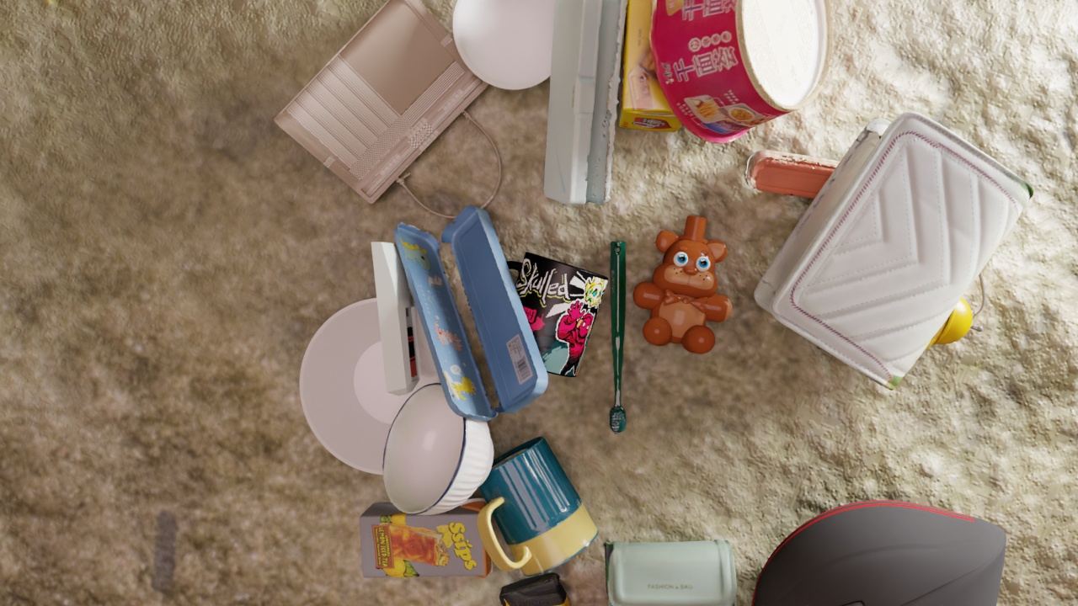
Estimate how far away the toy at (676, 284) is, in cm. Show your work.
Edges: (692, 215), (692, 353)
True span ≈ 13.0 cm
Span in pixels = 353 − 215 = 138 px
Focal length ≈ 770 px
Distance from the camera = focal length × true span ÷ span in pixels = 770 × 13.0 ÷ 138 = 72.5 cm
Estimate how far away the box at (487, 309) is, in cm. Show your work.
Edges: (448, 224), (512, 412)
True span ≈ 17.9 cm
Span in pixels = √((512 − 448)² + (412 − 224)²) = 199 px
Distance from the camera = focal length × true span ÷ span in pixels = 770 × 17.9 ÷ 199 = 69.3 cm
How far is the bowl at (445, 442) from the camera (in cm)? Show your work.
Edges: (438, 384), (438, 514)
True span ≈ 11.9 cm
Span in pixels = 514 − 384 = 130 px
Distance from the camera = focal length × true span ÷ span in pixels = 770 × 11.9 ÷ 130 = 70.5 cm
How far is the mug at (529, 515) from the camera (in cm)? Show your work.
Edges: (497, 457), (558, 565)
True span ≈ 11.7 cm
Span in pixels = √((558 − 497)² + (565 − 457)²) = 124 px
Distance from the camera = focal length × true span ÷ span in pixels = 770 × 11.7 ÷ 124 = 72.7 cm
